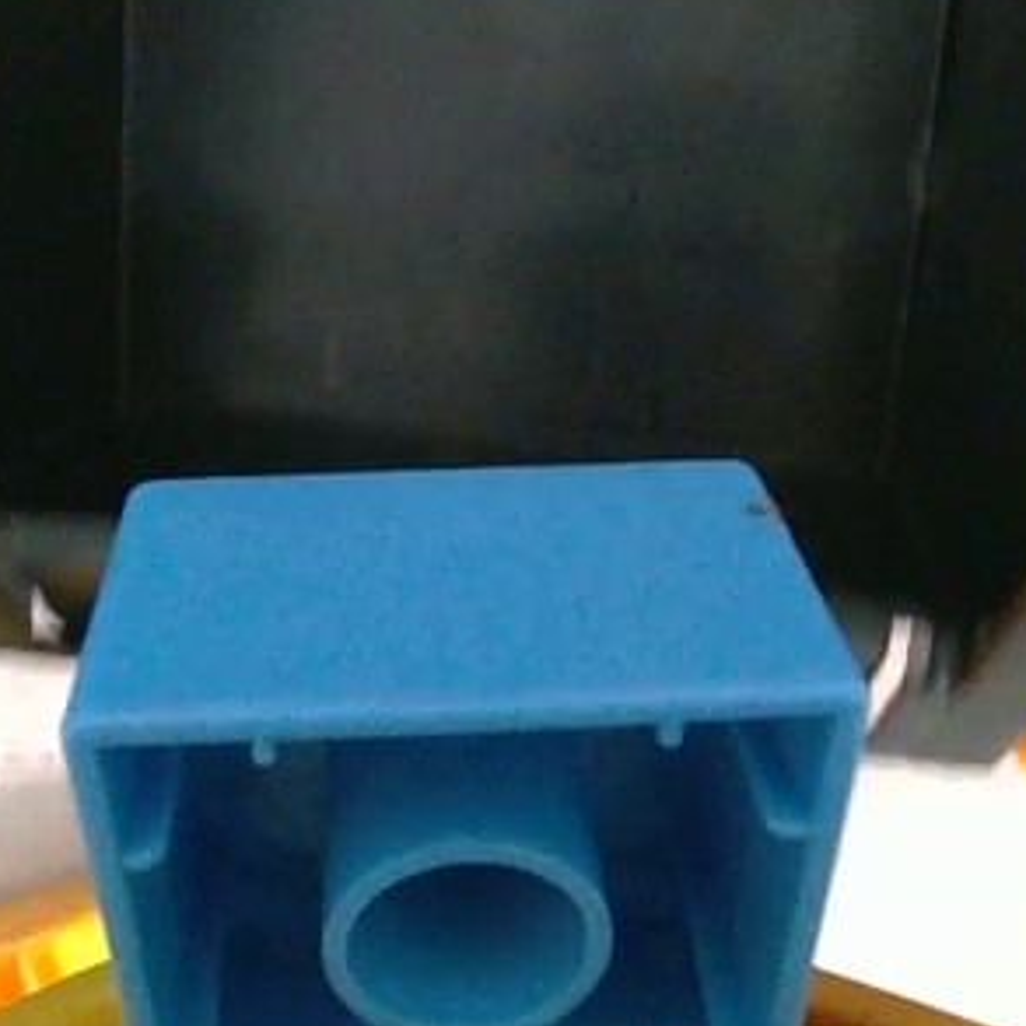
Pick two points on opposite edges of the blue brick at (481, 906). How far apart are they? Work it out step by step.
Real size ≈ 3.0 cm
Opposite edges: (106, 906), (821, 906)
Size in the image = 821 − 106 = 715 px
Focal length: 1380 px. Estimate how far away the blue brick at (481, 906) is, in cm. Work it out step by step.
Depth = focal length × real size ÷ size in the image = 1380 × 3.0 ÷ 715 = 5.8 cm
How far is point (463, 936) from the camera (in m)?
0.069
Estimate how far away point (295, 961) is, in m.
0.072
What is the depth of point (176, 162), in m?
0.174
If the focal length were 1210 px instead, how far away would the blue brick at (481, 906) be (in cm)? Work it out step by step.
Depth = focal length × real size ÷ size in the image = 1210 × 3.0 ÷ 715 = 5.1 cm
